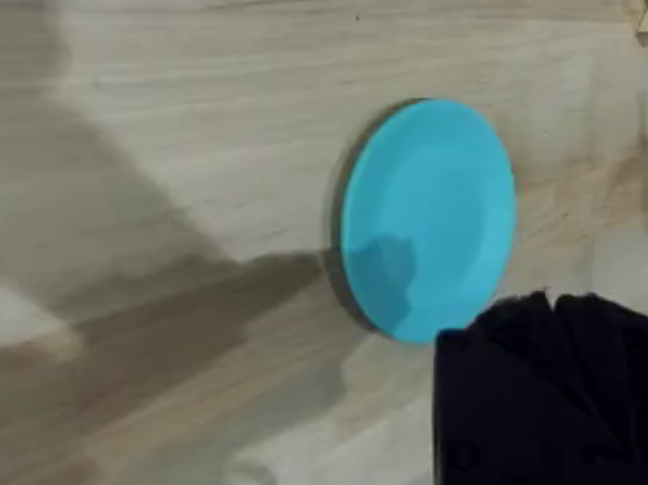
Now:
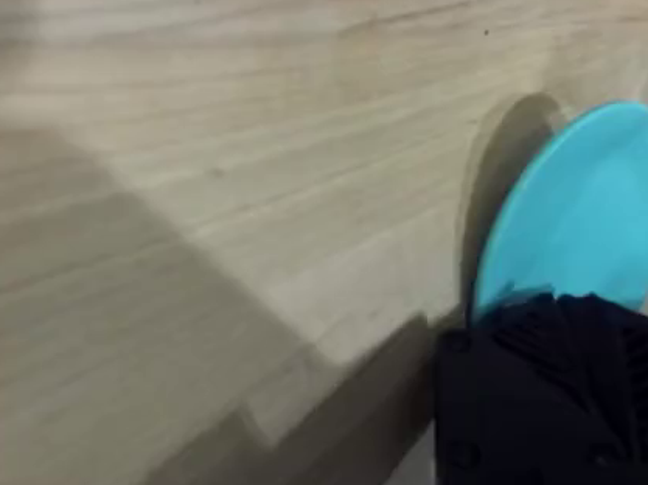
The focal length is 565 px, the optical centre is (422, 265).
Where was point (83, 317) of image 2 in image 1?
[5, 149]
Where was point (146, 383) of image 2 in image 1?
[45, 198]
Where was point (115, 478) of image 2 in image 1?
[23, 247]
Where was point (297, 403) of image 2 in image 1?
[166, 248]
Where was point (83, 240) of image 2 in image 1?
[6, 107]
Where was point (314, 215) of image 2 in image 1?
[180, 124]
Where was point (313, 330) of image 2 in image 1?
[179, 201]
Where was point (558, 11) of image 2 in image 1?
[455, 6]
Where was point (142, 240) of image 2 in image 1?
[44, 114]
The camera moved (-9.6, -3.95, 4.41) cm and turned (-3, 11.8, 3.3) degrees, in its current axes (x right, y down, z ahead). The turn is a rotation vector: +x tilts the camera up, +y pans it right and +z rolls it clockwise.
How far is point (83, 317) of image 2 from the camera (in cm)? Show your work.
In image 1: (5, 149)
Lens distortion: small
Without the rotation = (5, 149) rotated by (3, -11.8, -3.3) degrees = (-227, 123)
Disparity in x = -227 − 83 = -310 px
Pixels from centre = -227 − 422 = -649 px
Depth = (focal length × move right − pixels from centre × move ahead) / disparity = (565 × (-9.6) − (-649) × 4.41) / (-310) = (-5424 − (-2862.09)) / (-310) = -2561.91 / (-310) = 8.3 cm
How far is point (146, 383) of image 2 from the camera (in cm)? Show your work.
In image 1: (45, 198)
Lens distortion: small
Without the rotation = (45, 198) rotated by (3, -11.8, -3.3) degrees = (-162, 182)
Disparity in x = -162 − 146 = -308 px
Pixels from centre = -162 − 422 = -584 px
Depth = (focal length × move right − pixels from centre × move ahead) / disparity = (565 × (-9.6) − (-584) × 4.41) / (-308) = (-5424 − (-2575.44)) / (-308) = -2848.56 / (-308) = 9.2 cm
